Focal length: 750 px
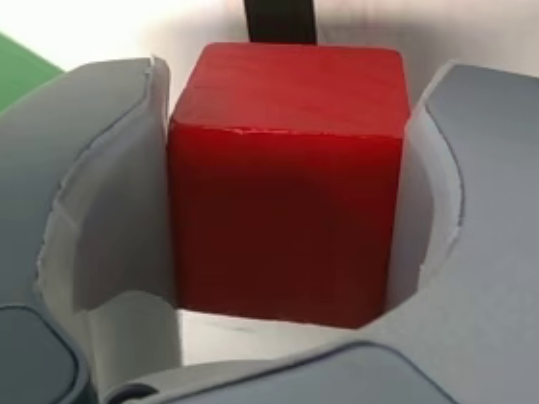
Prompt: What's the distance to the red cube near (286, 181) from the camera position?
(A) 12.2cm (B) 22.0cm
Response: A

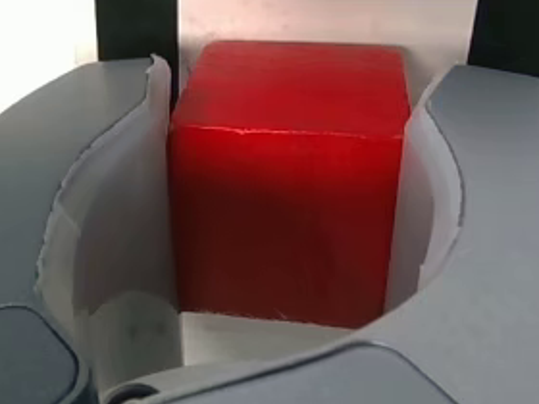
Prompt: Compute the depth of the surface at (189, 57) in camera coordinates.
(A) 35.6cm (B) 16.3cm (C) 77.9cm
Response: B

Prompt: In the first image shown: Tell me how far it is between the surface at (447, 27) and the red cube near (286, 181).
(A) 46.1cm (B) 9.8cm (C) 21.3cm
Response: B

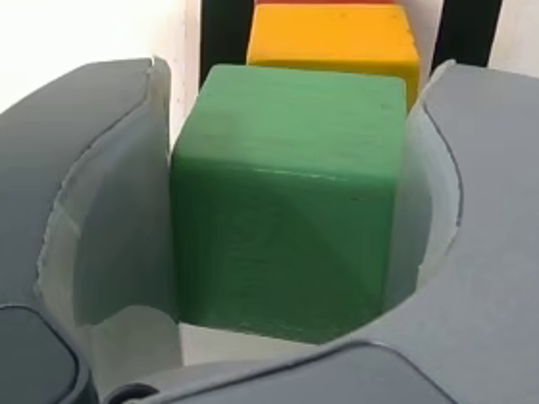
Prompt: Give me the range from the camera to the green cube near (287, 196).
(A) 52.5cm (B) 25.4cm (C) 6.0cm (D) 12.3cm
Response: D

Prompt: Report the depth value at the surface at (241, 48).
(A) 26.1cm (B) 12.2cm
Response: A

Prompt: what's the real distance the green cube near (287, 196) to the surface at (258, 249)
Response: 1.1cm

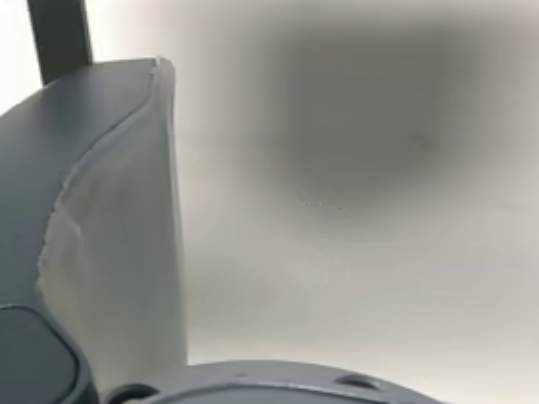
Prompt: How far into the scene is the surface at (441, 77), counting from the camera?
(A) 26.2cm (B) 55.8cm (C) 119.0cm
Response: A

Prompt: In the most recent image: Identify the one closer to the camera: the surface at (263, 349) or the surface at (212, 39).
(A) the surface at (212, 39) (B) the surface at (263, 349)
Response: A

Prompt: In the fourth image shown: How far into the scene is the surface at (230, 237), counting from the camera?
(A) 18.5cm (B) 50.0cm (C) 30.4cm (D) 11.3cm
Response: C

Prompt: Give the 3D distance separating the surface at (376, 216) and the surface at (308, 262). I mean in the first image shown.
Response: 1.4cm

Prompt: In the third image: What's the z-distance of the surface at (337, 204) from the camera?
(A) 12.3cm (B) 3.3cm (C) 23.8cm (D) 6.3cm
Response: A

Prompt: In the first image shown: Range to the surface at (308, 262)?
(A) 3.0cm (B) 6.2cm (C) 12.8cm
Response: C

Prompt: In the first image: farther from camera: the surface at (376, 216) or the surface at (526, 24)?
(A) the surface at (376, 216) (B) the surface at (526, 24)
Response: B

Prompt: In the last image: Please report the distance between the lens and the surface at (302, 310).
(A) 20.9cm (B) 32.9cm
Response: B

